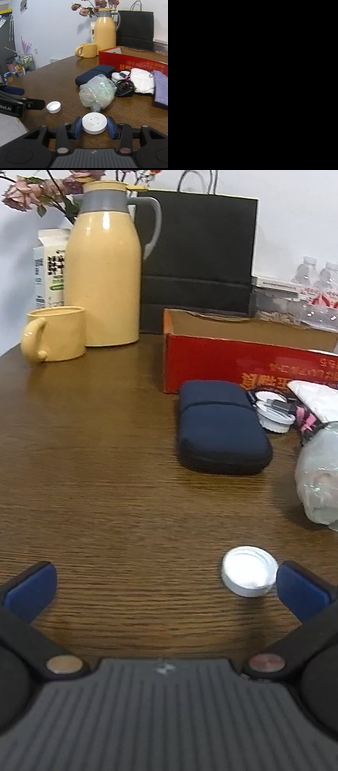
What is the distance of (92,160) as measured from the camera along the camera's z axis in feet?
0.146

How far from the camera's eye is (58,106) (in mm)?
208

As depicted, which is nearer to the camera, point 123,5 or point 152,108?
point 152,108

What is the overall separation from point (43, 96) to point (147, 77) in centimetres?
28.5

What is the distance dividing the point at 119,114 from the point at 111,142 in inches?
2.53

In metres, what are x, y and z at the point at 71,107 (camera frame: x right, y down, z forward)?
(-0.027, 0.049, 0.218)

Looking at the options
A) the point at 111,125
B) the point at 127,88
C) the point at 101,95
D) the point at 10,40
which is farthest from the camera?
the point at 10,40

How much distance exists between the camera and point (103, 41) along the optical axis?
1.937 ft

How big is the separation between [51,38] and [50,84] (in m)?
1.144

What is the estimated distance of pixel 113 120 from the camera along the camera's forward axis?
0.381 ft

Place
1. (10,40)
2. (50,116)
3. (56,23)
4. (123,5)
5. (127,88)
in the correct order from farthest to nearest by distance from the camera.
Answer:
(10,40) > (56,23) > (123,5) > (127,88) > (50,116)

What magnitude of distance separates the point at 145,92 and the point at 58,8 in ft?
4.163

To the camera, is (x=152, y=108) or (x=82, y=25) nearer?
(x=152, y=108)

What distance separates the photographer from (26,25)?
60.42 inches

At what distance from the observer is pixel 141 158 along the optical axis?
4.0 centimetres

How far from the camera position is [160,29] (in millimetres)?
532

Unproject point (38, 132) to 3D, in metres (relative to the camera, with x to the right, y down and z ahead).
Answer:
(-0.040, 0.041, 0.079)

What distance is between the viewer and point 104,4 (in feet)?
1.785

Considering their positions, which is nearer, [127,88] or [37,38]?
[127,88]

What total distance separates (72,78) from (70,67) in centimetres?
12.3

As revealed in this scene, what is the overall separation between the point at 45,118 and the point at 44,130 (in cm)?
12.4

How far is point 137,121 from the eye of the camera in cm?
16.6

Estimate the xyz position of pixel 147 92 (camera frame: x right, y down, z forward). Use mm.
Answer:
(149, 17, 220)
